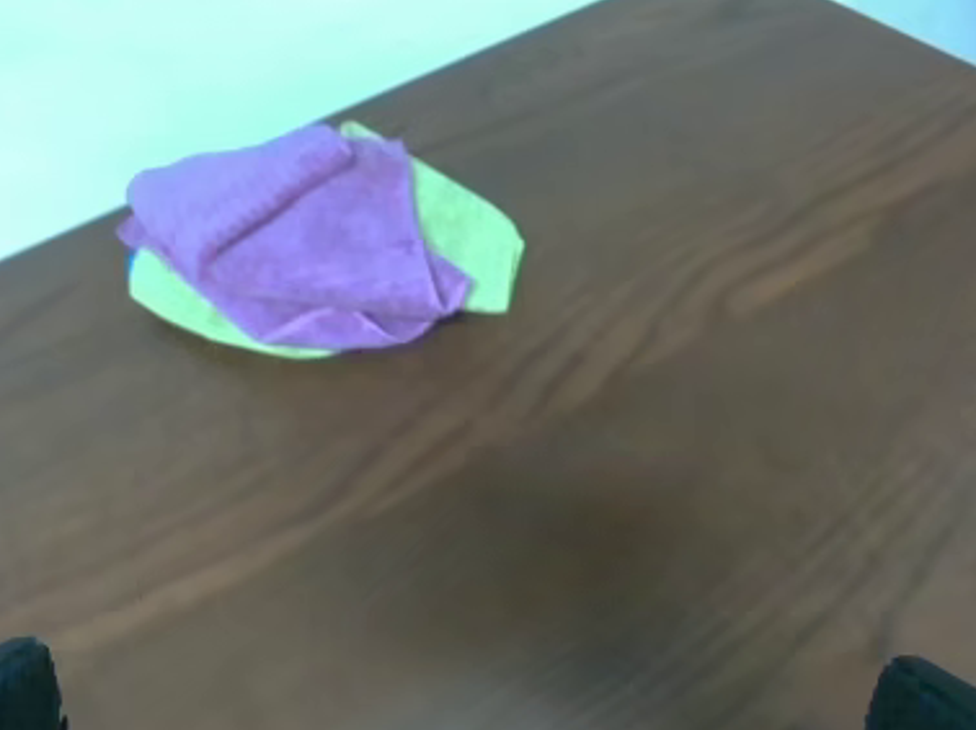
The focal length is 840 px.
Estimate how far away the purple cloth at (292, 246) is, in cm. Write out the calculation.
Real span ≈ 12.4 cm
Edge pixels: (266, 145), (318, 348)
Span in the image = √((318 − 266)² + (348 − 145)²) = 210 px
Depth = focal length × real span / span in the image = 840 × 12.4 / 210 = 49.6 cm
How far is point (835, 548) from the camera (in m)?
0.364
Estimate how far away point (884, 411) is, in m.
0.403
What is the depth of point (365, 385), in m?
0.466
